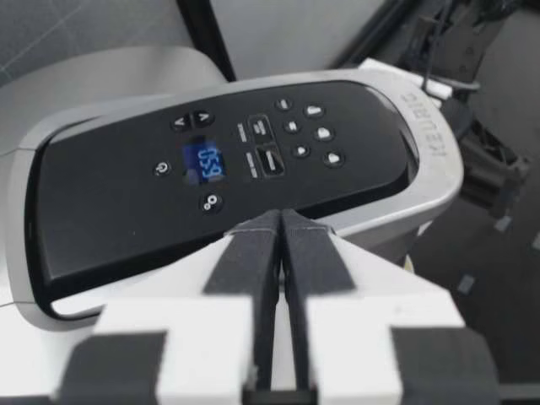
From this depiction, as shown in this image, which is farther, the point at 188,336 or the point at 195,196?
the point at 195,196

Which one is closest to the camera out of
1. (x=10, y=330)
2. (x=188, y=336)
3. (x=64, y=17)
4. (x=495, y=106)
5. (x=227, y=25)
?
(x=188, y=336)

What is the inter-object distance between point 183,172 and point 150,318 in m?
0.19

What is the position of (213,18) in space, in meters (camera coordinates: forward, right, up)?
(0.450, -0.062, 0.152)

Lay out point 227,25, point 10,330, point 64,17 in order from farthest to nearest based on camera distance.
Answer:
point 227,25, point 64,17, point 10,330

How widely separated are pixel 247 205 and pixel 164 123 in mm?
66

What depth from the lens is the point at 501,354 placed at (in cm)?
47.2

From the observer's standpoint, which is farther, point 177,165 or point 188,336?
point 177,165

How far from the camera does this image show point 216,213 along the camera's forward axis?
0.771 feet

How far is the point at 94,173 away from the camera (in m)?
0.26

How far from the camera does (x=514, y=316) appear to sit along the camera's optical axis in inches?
19.19

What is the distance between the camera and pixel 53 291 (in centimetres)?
23.2

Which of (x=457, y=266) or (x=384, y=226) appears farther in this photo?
(x=457, y=266)

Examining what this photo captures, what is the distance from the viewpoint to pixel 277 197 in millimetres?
238

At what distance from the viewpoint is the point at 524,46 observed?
2.149 ft

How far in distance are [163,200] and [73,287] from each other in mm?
53

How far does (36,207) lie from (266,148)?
0.11 m

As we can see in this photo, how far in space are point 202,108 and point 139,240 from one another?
77 mm

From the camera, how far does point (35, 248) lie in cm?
24.4

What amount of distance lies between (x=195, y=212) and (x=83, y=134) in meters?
0.08

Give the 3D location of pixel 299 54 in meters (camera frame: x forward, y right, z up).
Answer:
(0.609, 0.014, 0.165)

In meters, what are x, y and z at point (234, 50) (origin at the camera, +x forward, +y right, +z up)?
(0.508, -0.049, 0.141)

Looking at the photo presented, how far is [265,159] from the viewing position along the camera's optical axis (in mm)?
249
